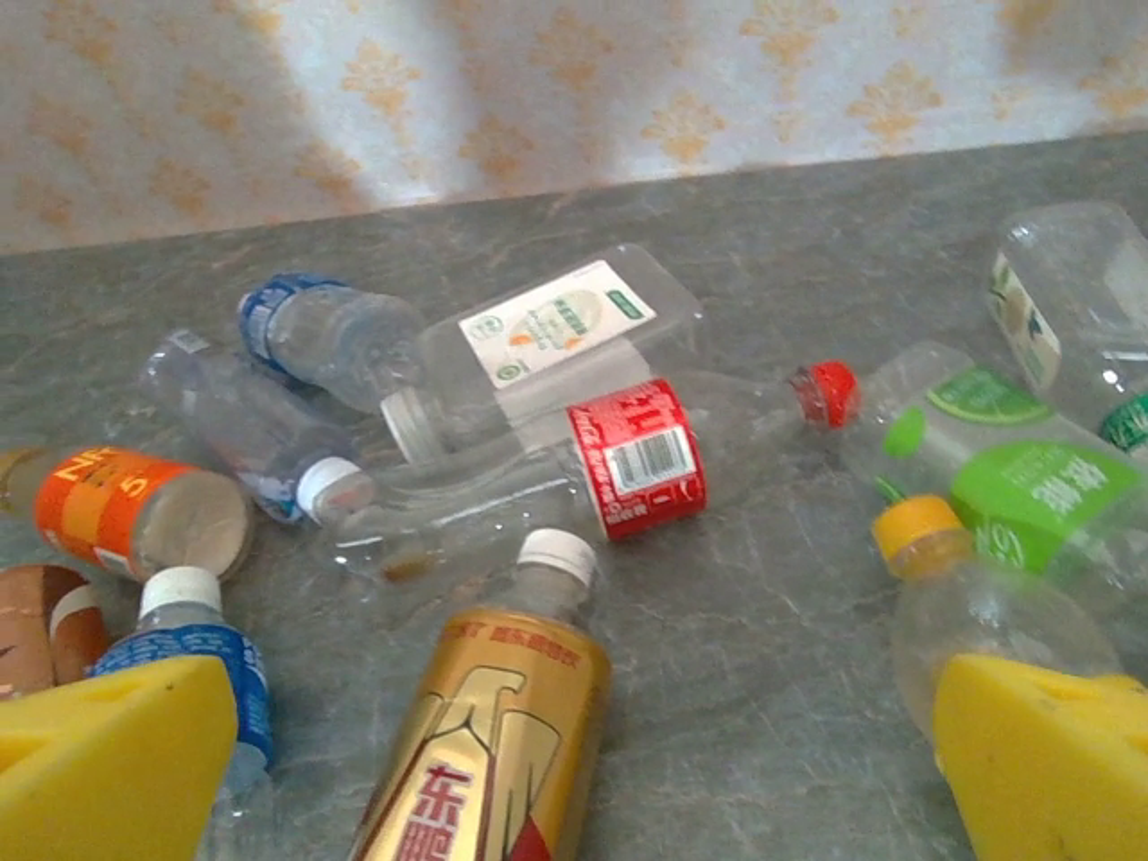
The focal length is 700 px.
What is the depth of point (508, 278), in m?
0.48
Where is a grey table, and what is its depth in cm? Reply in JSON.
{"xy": [754, 592], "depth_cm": 29.6}
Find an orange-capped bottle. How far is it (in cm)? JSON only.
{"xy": [987, 619], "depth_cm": 21.8}
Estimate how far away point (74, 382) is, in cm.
49.0
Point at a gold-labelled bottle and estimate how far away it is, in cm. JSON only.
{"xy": [494, 718], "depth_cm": 21.5}
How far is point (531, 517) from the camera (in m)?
0.29
